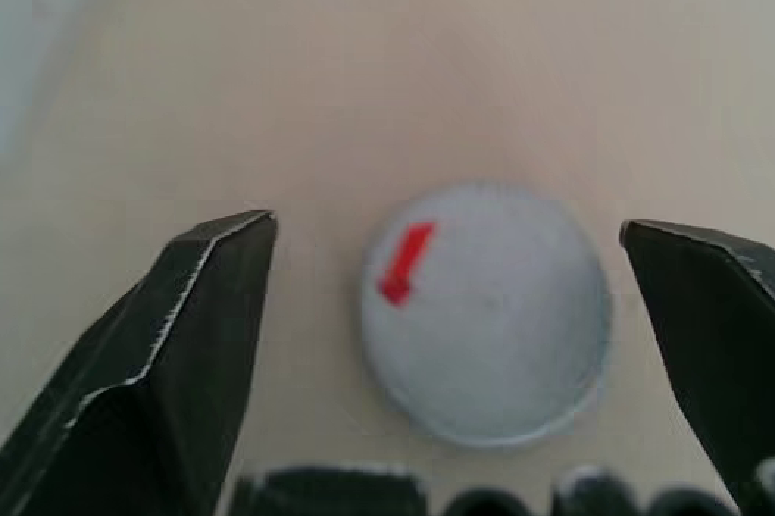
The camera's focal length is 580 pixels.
Operator: Can you estimate how wide the lid actually is?
Robot: Approximately 4.7 centimetres
Operator: Camera-to-lid range?
Robot: Approximately 10.9 centimetres
